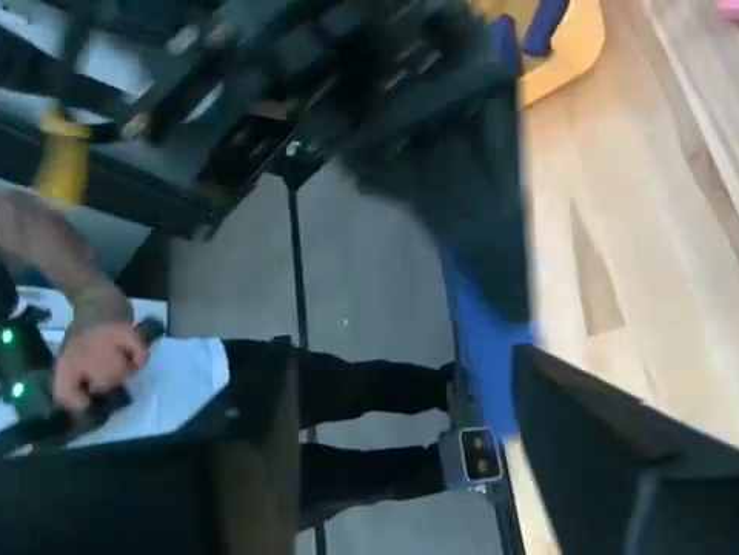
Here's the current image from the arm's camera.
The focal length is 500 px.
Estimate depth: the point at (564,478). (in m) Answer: 0.082 m.
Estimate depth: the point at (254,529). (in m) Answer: 0.068 m.
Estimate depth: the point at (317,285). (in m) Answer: 2.284 m.
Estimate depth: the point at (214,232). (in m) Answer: 3.320 m.
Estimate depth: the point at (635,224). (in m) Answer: 0.373 m.
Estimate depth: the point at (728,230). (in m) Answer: 0.323 m.
